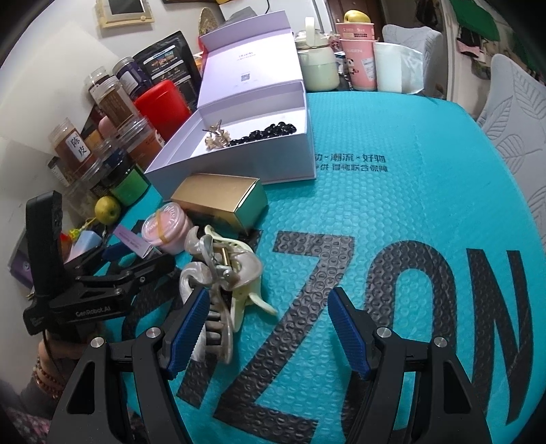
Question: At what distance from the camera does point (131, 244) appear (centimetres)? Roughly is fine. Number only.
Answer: 17

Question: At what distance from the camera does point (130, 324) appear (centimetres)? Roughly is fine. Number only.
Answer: 18

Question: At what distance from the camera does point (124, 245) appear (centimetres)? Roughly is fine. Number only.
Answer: 22

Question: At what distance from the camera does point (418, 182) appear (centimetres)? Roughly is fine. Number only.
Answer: 18

